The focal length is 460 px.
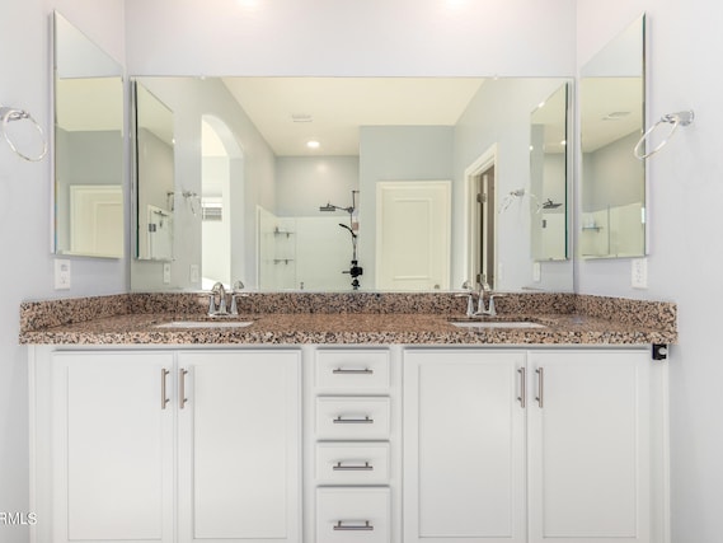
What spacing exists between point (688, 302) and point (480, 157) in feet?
3.43

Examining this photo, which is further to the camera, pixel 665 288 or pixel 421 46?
pixel 421 46

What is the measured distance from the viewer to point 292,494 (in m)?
1.49

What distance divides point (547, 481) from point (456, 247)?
1.02m

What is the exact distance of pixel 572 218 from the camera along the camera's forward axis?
212 centimetres

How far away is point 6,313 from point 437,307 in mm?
1609

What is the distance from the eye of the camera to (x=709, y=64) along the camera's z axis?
1342 millimetres

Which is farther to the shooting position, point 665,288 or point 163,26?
point 163,26

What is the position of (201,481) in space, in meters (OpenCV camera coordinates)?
(-0.52, 0.68, 1.49)

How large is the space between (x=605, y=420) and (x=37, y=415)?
6.07 feet

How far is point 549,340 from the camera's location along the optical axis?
4.91ft

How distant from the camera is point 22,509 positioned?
57.8 inches

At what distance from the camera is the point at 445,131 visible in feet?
6.91

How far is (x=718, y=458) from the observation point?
52.3 inches

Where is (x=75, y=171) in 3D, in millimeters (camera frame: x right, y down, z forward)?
(-1085, -381, 1730)

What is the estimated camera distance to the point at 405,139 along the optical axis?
211 cm

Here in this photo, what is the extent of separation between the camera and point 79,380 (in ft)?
4.83

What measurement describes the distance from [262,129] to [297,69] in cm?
31

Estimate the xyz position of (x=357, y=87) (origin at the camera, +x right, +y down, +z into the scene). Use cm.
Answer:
(-2, -84, 210)

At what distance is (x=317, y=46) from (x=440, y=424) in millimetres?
1695
